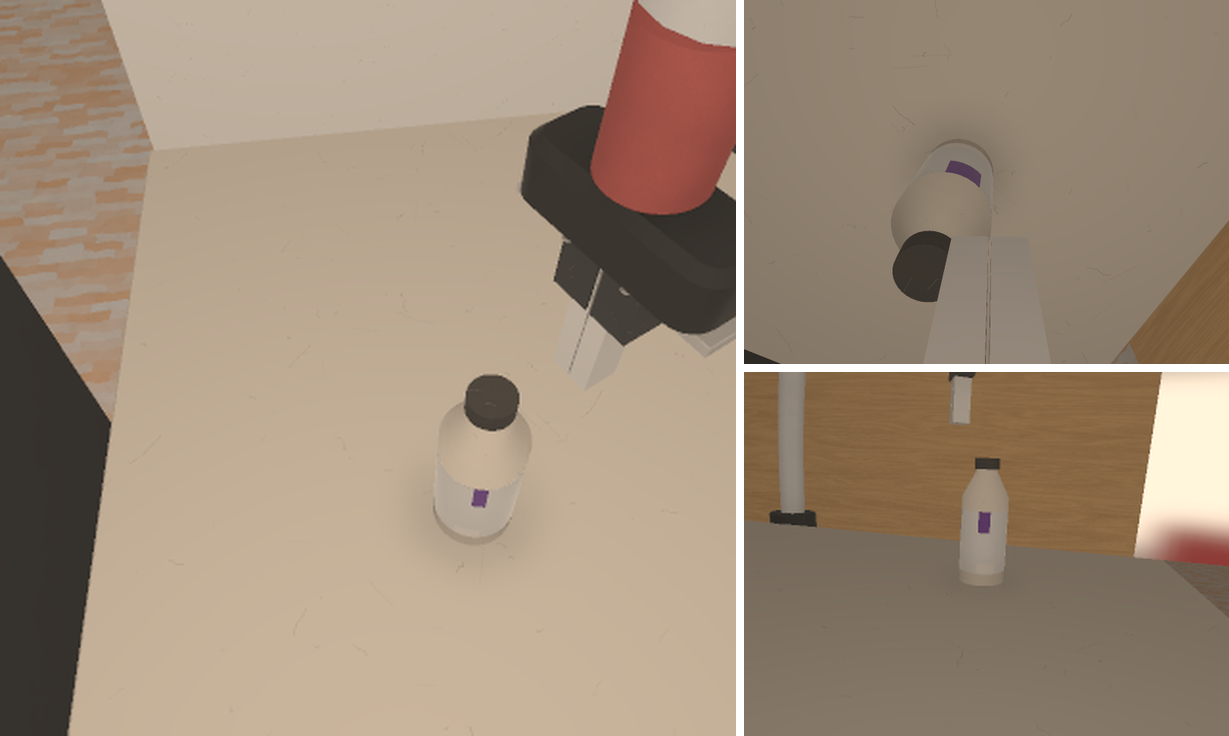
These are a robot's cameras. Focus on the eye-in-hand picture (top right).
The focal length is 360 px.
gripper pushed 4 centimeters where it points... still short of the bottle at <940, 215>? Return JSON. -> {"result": true}
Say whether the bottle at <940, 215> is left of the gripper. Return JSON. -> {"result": true}
